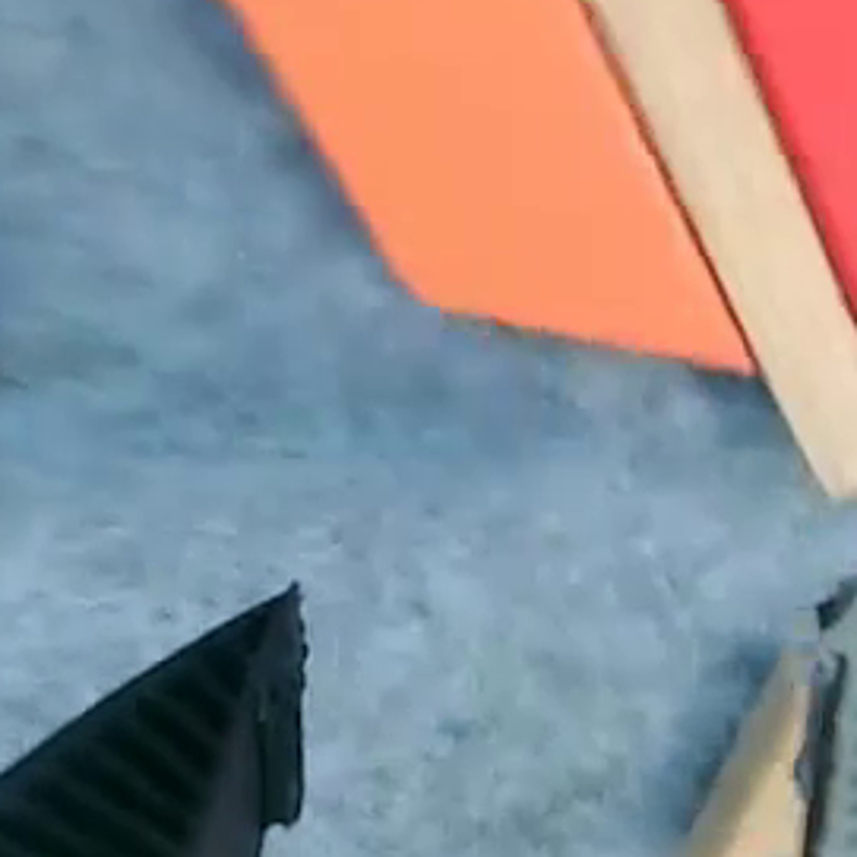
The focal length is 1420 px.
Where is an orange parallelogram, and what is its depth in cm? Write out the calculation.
Position in the image: (422, 26)
Edge pixels: (328, 160), (581, 5)
Size in the image = √((581 − 328)² + (160 − 5)²) = 297 px
Physical size ≈ 2.5 cm
Depth = focal length × physical size ÷ size in the image = 1420 × 2.5 ÷ 297 = 12.0 cm
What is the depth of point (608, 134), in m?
0.12
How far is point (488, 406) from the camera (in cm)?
14.4
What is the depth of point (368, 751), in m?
0.17
